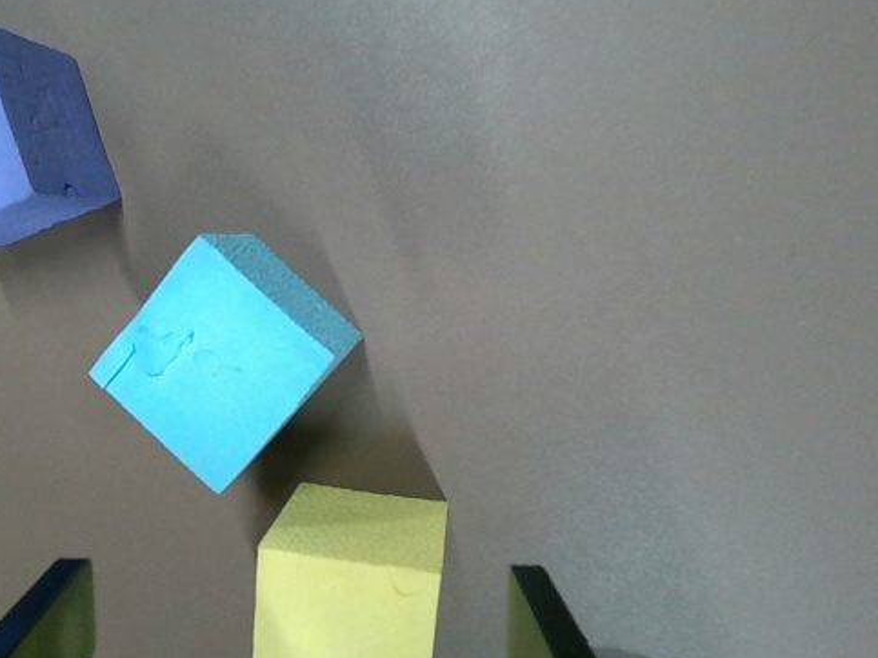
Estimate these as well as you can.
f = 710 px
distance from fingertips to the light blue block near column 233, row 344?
0.087 meters.
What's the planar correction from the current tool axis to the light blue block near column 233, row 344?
Left 0.025 meters, then up 0.054 meters.
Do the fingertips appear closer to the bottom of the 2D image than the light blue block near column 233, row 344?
Yes.
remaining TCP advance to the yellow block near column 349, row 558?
0.062 meters.
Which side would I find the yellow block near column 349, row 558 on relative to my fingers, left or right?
Right.
